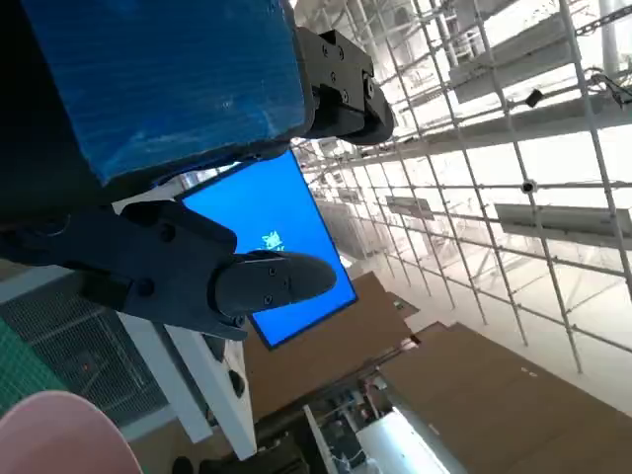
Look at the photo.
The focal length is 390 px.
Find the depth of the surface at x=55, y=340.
Estimated at 1226 mm.
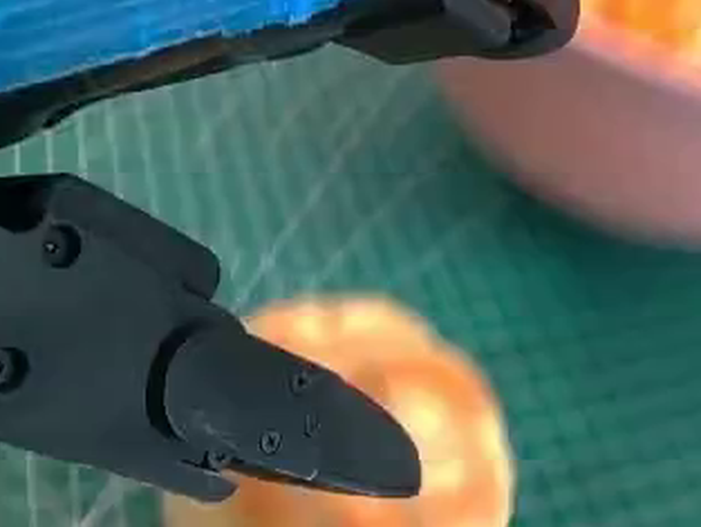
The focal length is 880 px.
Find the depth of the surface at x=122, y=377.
Estimated at 92 mm.
